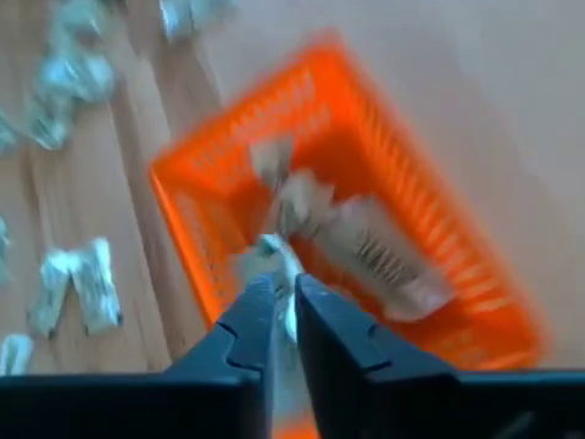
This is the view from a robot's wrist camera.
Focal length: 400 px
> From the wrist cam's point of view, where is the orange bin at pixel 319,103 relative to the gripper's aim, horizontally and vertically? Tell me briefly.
2.5 cm right and 4.1 cm up in the gripper frame.
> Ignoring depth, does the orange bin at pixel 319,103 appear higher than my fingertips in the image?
Yes.
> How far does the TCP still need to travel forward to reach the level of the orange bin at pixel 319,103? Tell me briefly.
It's 12.1 cm.
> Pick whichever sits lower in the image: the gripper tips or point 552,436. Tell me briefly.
Point 552,436 is lower in the image.
